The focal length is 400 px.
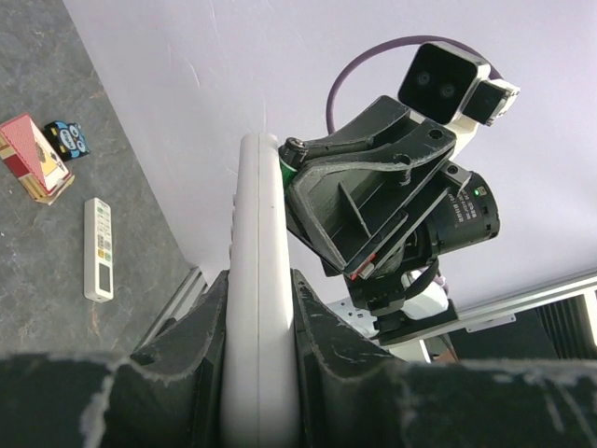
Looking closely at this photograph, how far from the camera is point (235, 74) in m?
0.76

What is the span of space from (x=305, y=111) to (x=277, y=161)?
0.65m

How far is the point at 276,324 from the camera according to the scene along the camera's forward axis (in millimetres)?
94

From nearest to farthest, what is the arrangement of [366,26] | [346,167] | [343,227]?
[346,167] < [343,227] < [366,26]

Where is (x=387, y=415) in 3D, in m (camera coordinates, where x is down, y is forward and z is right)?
(0.019, 0.041, 0.009)

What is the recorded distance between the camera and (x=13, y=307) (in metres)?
0.38

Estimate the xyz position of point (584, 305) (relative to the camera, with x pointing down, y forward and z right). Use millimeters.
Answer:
(652, 3370, 2270)

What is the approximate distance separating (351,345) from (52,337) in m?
0.45

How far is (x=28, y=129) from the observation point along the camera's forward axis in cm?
46.0

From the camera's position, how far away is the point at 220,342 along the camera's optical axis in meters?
0.09

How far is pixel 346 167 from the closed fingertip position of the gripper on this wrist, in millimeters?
68

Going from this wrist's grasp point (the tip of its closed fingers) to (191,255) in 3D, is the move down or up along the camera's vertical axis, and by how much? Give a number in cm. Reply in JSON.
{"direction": "down", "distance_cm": 4.8}

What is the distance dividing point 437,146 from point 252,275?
0.16m

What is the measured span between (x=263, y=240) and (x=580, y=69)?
33.56 inches

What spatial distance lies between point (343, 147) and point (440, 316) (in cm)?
42.5

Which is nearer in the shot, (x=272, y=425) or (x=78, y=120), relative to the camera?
(x=272, y=425)

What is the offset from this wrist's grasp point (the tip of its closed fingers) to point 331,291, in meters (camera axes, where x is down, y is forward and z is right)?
(0.129, 0.743, 0.084)

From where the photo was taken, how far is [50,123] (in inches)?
20.39

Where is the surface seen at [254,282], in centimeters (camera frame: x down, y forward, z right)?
(1.5, 10.3, -1.2)

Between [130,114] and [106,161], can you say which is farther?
[130,114]

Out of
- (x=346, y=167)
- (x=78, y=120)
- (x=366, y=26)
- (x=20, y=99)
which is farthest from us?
(x=366, y=26)

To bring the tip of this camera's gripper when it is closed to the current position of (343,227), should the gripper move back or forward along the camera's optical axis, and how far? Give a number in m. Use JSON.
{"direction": "forward", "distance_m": 0.072}

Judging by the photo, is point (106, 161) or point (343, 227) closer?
point (343, 227)

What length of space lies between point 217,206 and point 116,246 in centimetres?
26.6

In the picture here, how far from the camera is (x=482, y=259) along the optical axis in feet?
2.79

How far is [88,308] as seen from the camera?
488 millimetres

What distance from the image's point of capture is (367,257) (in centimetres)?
22.4
